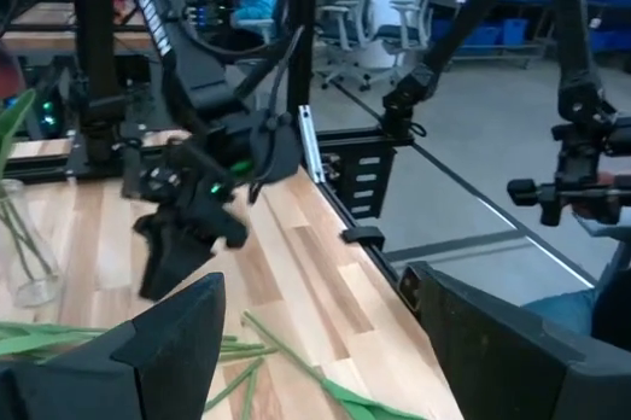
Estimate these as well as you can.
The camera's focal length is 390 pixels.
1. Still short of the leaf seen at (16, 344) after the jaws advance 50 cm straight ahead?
no
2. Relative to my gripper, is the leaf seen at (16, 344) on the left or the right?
left
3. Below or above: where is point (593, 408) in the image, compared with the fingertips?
below
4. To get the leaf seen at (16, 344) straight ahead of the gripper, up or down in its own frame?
down
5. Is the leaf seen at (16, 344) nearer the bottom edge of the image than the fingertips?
yes
